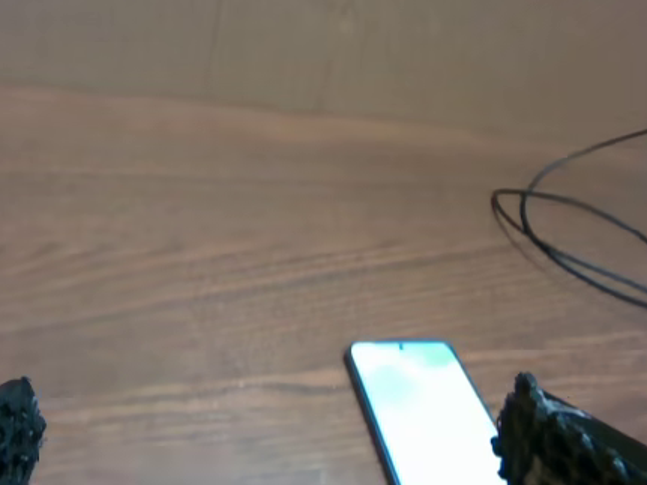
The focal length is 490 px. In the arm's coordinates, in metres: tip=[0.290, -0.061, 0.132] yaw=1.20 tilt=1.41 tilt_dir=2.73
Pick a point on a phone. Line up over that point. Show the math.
Phone: at (430, 425)
Where the gripper would land: below the image
Error right in the image ≈ 0.118 m
Error up in the image ≈ 0.100 m
Image right, in the arm's axes = (cos(yaw), sin(yaw)) = (cos(1.20), sin(1.20)) = (0.362, 0.932)
Image up, in the arm's axes = (-sin(yaw), cos(yaw)) = (-0.932, 0.362)
Move = error right × image right + error up × image up = 0.118 × (0.362, 0.932) + 0.100 × (-0.932, 0.362) = (-0.050, 0.146) m
Target = tip + move = (0.290, -0.061) + (-0.050, 0.146) = (0.240, 0.085) m
Distance to move = √((-0.050)² + 0.146²) = 0.154 m
Lined up before moving (within 0.02 m)? 0.154 ≥ 0.02, so no
